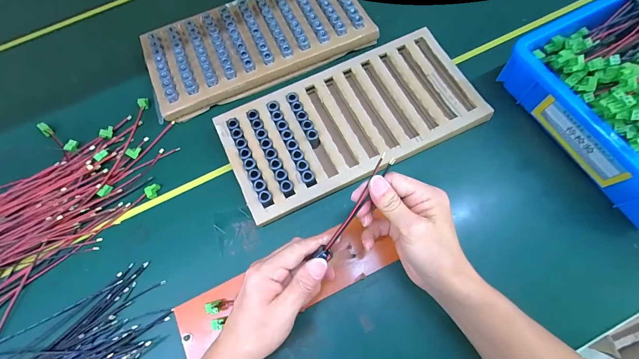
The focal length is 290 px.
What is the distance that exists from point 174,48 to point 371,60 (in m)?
0.32

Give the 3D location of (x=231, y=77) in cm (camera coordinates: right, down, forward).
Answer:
(-13.6, -15.8, 45.1)

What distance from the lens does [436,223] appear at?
10.75 inches

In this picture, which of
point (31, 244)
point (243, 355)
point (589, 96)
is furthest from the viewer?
point (31, 244)

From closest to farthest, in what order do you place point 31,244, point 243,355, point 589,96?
point 243,355
point 589,96
point 31,244

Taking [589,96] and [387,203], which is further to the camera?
[589,96]

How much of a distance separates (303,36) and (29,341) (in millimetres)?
557

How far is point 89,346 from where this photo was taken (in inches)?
13.96

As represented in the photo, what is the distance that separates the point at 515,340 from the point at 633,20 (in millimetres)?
435

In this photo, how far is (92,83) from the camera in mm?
565

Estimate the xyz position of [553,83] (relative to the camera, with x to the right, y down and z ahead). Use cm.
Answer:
(29.4, -12.1, 36.6)

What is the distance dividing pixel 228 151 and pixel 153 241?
0.524ft

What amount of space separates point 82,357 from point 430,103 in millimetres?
553

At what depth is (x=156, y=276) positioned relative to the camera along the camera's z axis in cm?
38.5

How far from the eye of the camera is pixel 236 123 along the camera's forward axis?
42.1 centimetres

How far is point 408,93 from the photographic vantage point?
440 millimetres

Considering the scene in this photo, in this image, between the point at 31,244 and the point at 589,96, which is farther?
the point at 31,244

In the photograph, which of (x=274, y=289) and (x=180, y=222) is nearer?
(x=274, y=289)

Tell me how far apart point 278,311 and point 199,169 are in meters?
0.27

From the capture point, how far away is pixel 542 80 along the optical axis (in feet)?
1.23

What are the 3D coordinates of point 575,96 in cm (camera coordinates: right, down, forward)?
(31.0, -10.1, 35.3)

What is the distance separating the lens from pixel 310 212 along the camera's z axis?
399 millimetres

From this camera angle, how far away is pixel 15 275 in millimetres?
389
